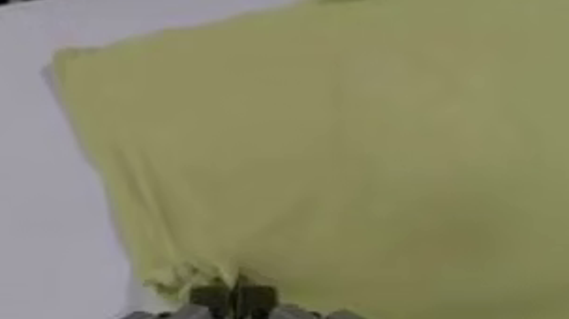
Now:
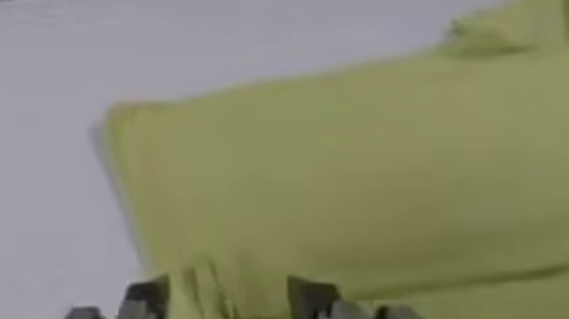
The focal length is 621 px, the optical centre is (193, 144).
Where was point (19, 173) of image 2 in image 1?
[15, 149]
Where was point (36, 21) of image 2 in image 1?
[37, 22]
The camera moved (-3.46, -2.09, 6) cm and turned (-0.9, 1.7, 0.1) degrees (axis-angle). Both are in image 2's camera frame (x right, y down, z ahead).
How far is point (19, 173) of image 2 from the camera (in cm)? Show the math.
In image 1: (15, 149)
Lens distortion: small
With the camera's turn undone = (15, 149) rotated by (0.9, -1.7, -0.1) degrees = (-5, 140)
Parallax in y = 140 - 173 = -33 px
Pixels from centre = 140 - 144 = -4 px
Depth = (focal length * move down - pixels from centre * move ahead) / parallax = (621 * (-2.09) - (-4) * 6) / (-33) = (-1297.89 - (-24)) / (-33) = -1273.89 / (-33) = 38.6 cm
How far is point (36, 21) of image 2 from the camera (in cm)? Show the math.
In image 1: (37, 22)
Lens distortion: small
With the camera's turn undone = (37, 22) rotated by (0.9, -1.7, -0.1) degrees = (16, 11)
Parallax in x = 16 - 36 = -20 px
Pixels from centre = 16 - 193 = -177 px
Depth = (focal length * move right - pixels from centre * move ahead) / parallax = (621 * (-3.46) - (-177) * 6) / (-20) = (-2148.66 - (-1062)) / (-20) = -1086.66 / (-20) = 54.3 cm
